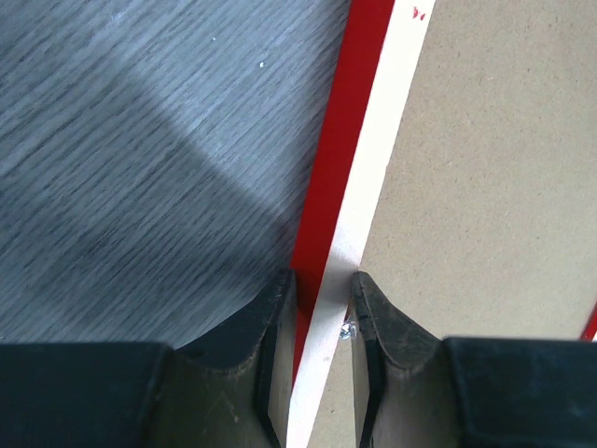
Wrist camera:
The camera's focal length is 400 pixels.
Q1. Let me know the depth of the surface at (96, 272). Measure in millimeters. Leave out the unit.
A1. 118

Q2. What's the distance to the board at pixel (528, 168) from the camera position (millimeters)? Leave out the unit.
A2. 204

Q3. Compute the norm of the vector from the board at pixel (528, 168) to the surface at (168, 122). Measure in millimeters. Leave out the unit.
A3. 181

